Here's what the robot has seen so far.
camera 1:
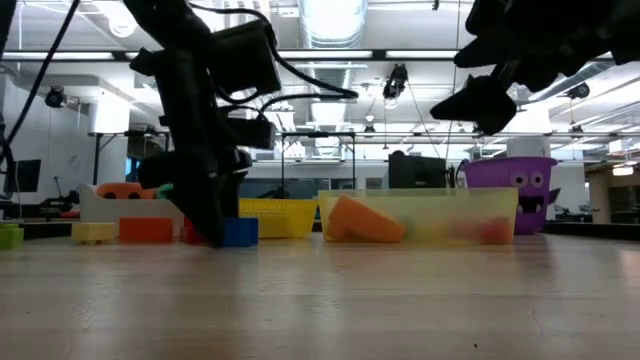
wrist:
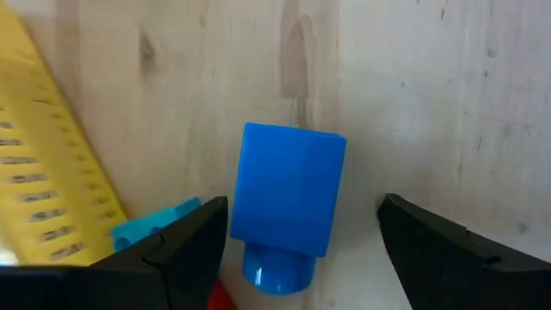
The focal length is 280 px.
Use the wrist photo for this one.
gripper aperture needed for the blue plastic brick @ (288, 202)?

Approx. 3.1 centimetres.

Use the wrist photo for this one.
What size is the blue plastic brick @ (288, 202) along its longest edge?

Approx. 5.6 centimetres.

